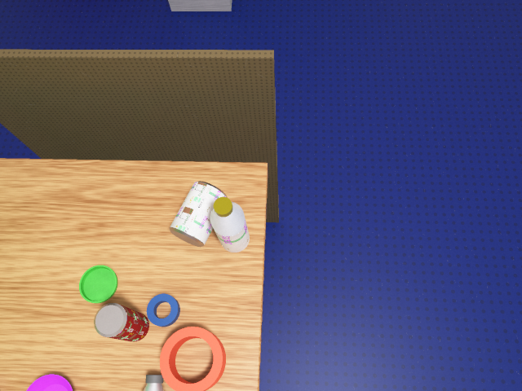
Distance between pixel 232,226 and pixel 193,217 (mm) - 115mm
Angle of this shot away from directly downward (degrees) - 22 degrees
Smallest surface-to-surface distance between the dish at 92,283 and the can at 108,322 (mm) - 47mm
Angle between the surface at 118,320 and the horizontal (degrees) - 1 degree
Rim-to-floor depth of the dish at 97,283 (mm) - 10mm
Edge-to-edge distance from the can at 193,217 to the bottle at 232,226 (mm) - 11mm
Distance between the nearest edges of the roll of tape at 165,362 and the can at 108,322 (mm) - 49mm
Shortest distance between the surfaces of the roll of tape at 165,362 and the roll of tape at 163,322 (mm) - 25mm
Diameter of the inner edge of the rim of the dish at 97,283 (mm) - 66mm
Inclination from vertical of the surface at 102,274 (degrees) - 90 degrees
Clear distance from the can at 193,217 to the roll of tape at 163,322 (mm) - 105mm
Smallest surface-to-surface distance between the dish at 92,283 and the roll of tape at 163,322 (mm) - 73mm
